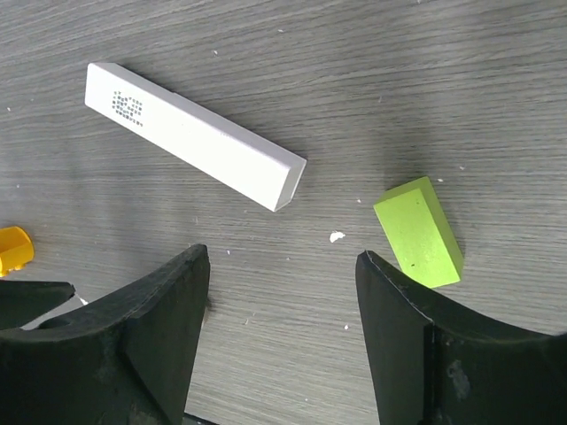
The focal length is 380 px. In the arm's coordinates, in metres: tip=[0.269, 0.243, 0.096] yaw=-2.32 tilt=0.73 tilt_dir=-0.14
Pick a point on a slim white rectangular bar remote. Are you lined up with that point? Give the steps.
Slim white rectangular bar remote: at (252, 164)
Spot straight below the gripper: (350, 204)
Offset right in the image: about -0.049 m
Offset up in the image: about 0.023 m
Image right, in the arm's axes = (cos(yaw), sin(yaw)) = (cos(-2.32), sin(-2.32)) = (-0.681, -0.732)
Image up, in the arm's axes = (-sin(yaw), cos(yaw)) = (0.732, -0.681)
Move = offset right * image right + offset up * image up = -0.049 * (-0.681, -0.732) + 0.023 * (0.732, -0.681) = (0.050, 0.020) m
Goal = tip + move = (0.269, 0.243) + (0.050, 0.020) = (0.319, 0.263) m
Length of the move = sqrt(0.050^2 + 0.020^2) = 0.054 m
Lined up (within 0.02 m)? 0.054 >= 0.02, so no
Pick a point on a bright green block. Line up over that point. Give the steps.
Bright green block: at (410, 216)
Spot straight below the gripper: (350, 204)
Offset right in the image: about 0.038 m
Offset up in the image: about 0.005 m, ignoring height (the point only appears below the landing spot because of the viewpoint)
Image right, in the arm's axes = (cos(yaw), sin(yaw)) = (cos(-2.32), sin(-2.32)) = (-0.681, -0.732)
Image up, in the arm's axes = (-sin(yaw), cos(yaw)) = (0.732, -0.681)
Move = offset right * image right + offset up * image up = 0.038 * (-0.681, -0.732) + 0.005 * (0.732, -0.681) = (-0.022, -0.031) m
Goal = tip + move = (0.269, 0.243) + (-0.022, -0.031) = (0.247, 0.212) m
Length of the move = sqrt((-0.022)^2 + (-0.031)^2) = 0.038 m
Lined up before moving (within 0.02 m)? 0.038 >= 0.02, so no
